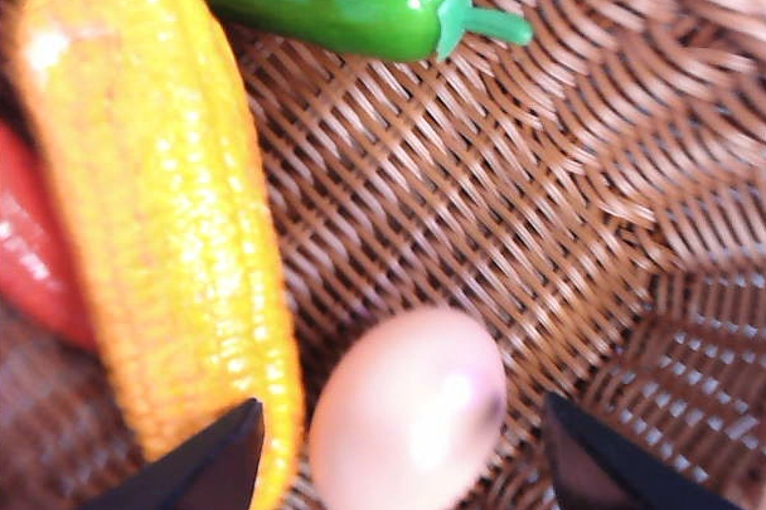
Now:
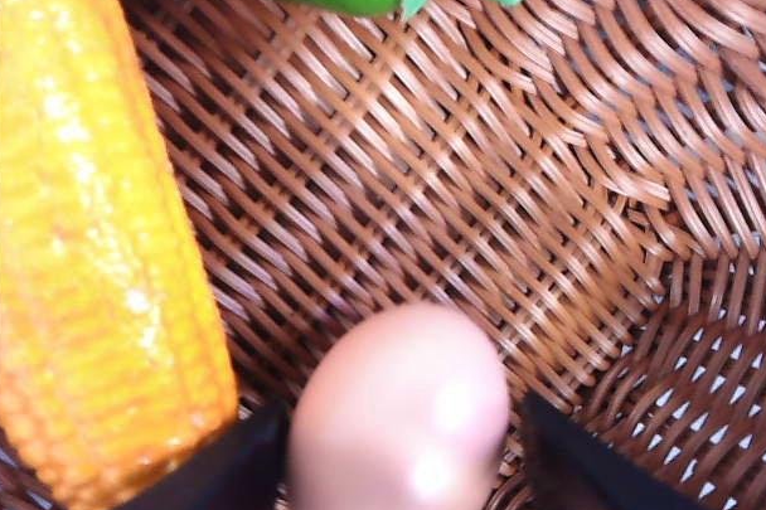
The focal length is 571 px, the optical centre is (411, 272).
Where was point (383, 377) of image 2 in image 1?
[408, 344]
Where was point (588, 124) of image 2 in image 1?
[586, 155]
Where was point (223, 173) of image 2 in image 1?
[285, 185]
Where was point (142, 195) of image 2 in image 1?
[232, 190]
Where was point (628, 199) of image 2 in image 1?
[620, 220]
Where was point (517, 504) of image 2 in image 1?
[520, 482]
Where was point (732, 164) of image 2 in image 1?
[704, 190]
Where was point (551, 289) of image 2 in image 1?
[554, 294]
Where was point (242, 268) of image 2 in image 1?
[294, 264]
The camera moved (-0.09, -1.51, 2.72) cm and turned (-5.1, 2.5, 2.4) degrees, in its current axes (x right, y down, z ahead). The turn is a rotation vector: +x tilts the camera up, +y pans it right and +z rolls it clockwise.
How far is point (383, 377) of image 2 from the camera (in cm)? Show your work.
Match in image 1: (408, 344)
Lens distortion: small
With the camera's turn undone = (408, 344) rotated by (5.1, -2.5, -2.4) degrees = (385, 293)
Shift in y = 293 - 377 = -84 px
Pixels from centre = 293 - 272 = 21 px
Depth = (focal length × move down - pixels from centre × move ahead) / shift = (571 × (-1.51) - 21 × 2.72) / (-84) = (-862.21 - 57.12) / (-84) = -919.33 / (-84) = 10.9 cm
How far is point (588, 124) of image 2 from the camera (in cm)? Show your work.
Match in image 1: (586, 155)
Lens distortion: small
With the camera's turn undone = (586, 155) rotated by (5.1, -2.5, -2.4) degrees = (557, 96)
Shift in x = 557 - 588 = -31 px
Pixels from centre = 557 - 411 = 146 px
Depth = (focal length × move right - pixels from centre × move ahead) / shift = (571 × (-0.09) - 146 × 2.72) / (-31) = (-51.39 - 397.12) / (-31) = -448.51 / (-31) = 14.5 cm
